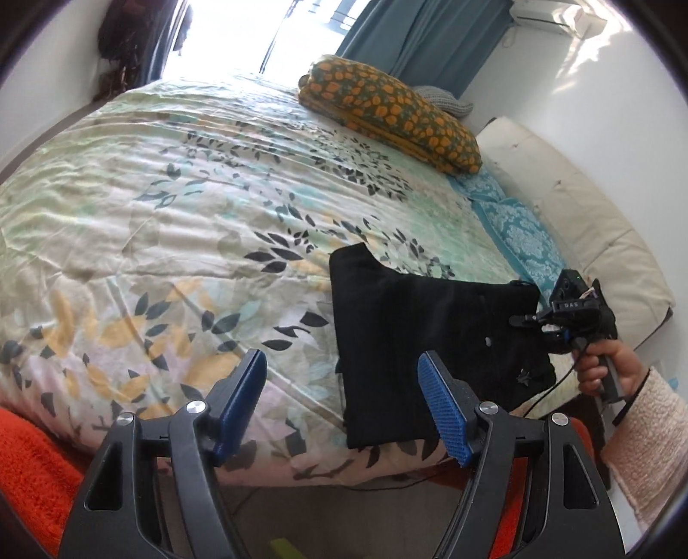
the leaf-printed bedspread seen at (171, 206) depth estimate = 315 mm.
estimated depth of the spot at (496, 174) = 1311 mm.
estimated depth of the spot at (342, 477) = 216 mm.
depth of the spot at (253, 184) = 432 mm.
camera-to-spot at (505, 139) distance = 1273 mm.
the spot at (386, 366) or the spot at (546, 163) in front = The spot at (386, 366).
distance camera to the spot at (403, 259) = 500 mm.
